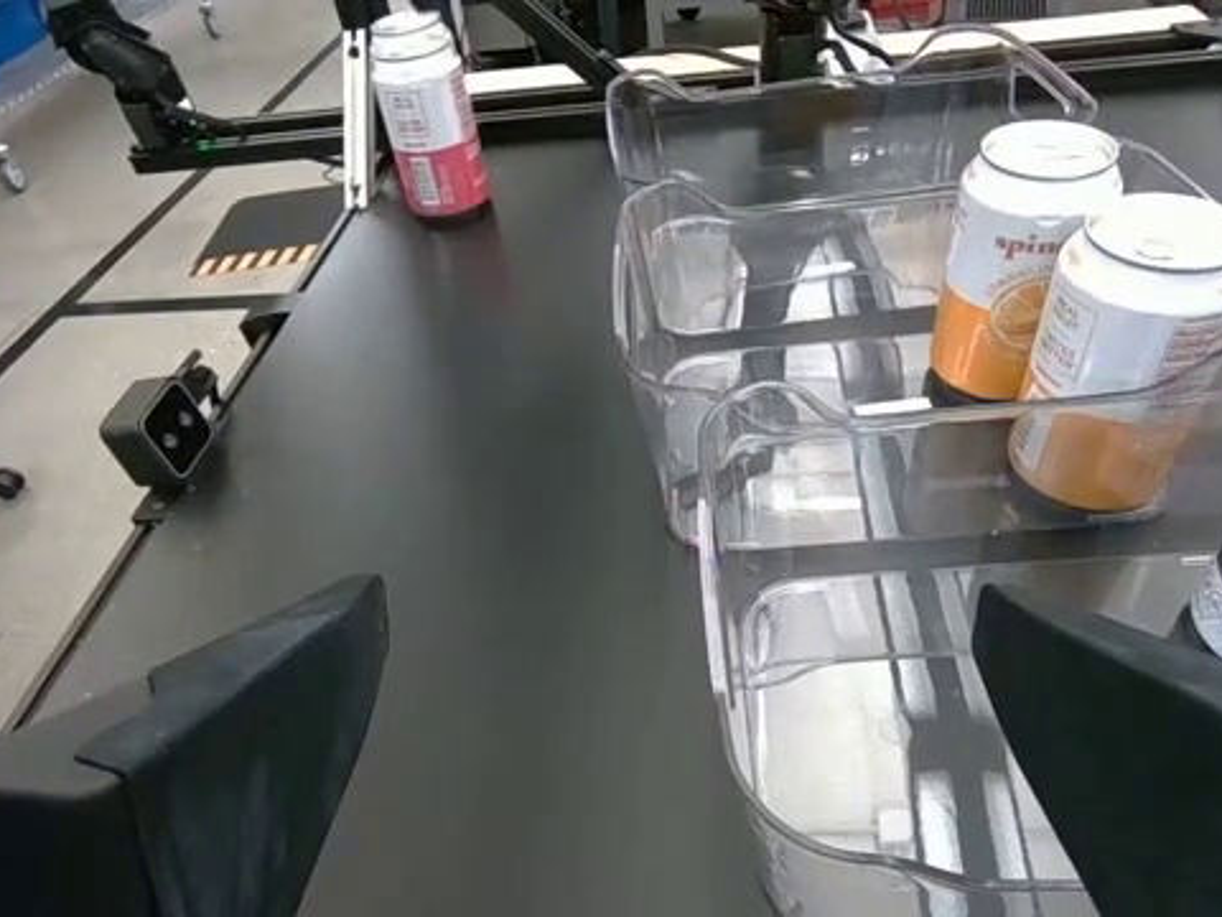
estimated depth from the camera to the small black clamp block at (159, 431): 0.443 metres
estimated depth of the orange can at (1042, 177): 0.342 metres
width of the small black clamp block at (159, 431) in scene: 0.054 metres
